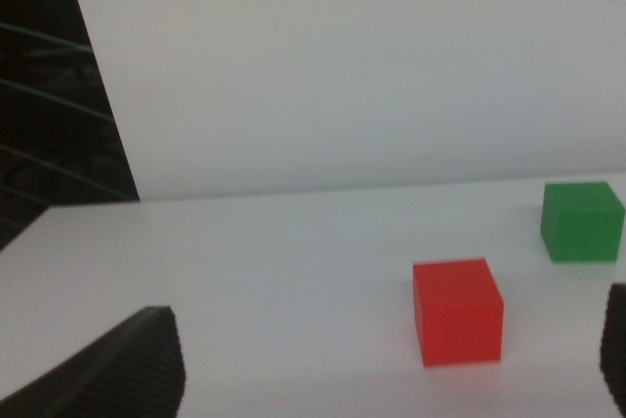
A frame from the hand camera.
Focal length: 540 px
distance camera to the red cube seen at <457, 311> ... 33.3 cm
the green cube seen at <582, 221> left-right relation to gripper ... right
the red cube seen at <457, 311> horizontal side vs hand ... right
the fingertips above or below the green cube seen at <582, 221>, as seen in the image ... below
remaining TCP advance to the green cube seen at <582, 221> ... 29.7 cm
